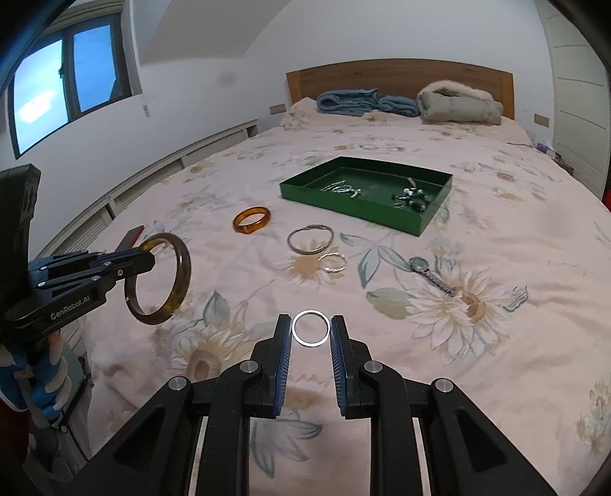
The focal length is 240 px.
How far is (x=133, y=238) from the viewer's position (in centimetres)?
52.7

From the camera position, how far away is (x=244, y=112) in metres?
1.853

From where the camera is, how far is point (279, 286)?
28.5cm

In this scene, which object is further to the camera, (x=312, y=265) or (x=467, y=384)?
(x=312, y=265)

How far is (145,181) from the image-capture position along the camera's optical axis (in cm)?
120.7

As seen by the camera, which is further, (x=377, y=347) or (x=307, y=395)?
(x=377, y=347)

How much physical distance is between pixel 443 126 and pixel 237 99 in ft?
5.723

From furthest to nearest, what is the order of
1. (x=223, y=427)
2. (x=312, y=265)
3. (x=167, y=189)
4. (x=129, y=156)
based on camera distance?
(x=129, y=156)
(x=167, y=189)
(x=312, y=265)
(x=223, y=427)

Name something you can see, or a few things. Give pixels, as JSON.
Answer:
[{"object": "small silver ring", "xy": [311, 314]}]

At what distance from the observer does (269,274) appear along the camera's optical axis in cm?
30.7

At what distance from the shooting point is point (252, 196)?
539mm

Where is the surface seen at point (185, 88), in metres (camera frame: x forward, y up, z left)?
(1.212, 1.272, 0.932)

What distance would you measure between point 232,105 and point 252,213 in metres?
1.881

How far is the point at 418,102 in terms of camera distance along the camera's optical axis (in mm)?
1156

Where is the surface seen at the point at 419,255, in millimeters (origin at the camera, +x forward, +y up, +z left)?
(285, 7, -141)

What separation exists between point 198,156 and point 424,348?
6.219ft

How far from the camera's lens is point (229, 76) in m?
1.534

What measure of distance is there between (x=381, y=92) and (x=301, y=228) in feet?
5.566
